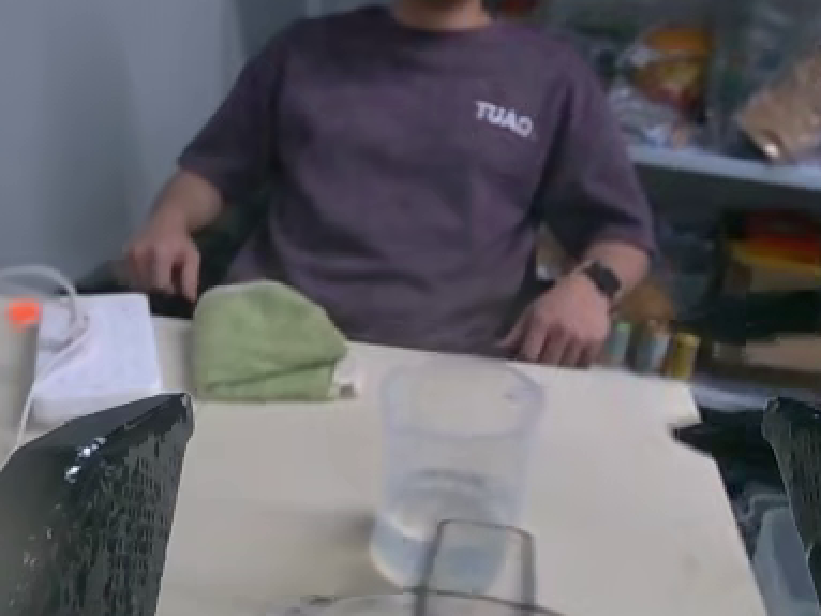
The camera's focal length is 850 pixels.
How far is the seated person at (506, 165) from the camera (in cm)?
106.2
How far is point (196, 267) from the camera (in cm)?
104.4
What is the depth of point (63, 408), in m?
0.589
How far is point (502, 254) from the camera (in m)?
1.051
